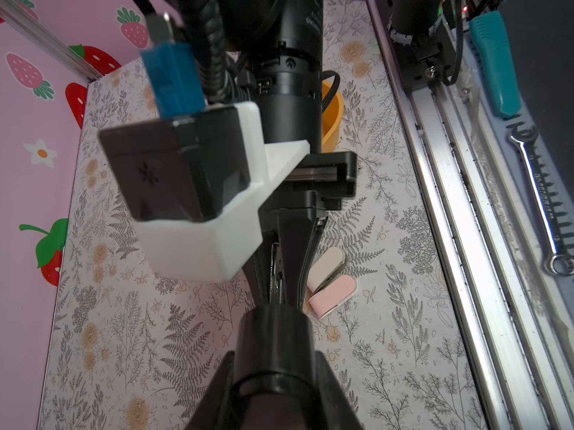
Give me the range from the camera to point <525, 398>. 24.7 cm
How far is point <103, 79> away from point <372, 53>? 68.2 cm
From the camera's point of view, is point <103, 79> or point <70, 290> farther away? point <103, 79>
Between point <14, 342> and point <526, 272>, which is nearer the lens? point <526, 272>
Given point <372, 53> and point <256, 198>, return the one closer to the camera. point <256, 198>
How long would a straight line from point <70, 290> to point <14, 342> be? 12.1 cm
